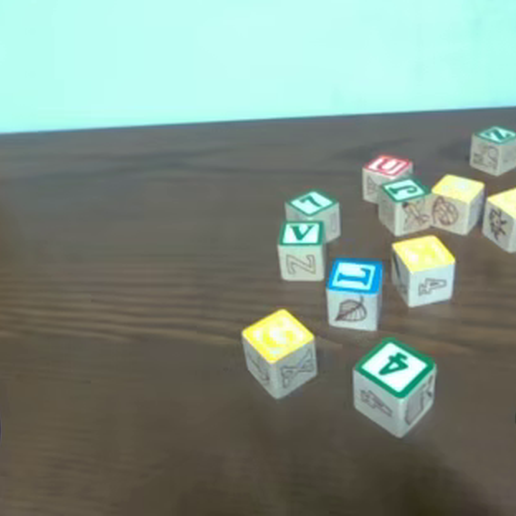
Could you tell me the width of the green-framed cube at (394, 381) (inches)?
1.7 in

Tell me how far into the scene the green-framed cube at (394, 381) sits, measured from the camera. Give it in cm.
25.7 cm

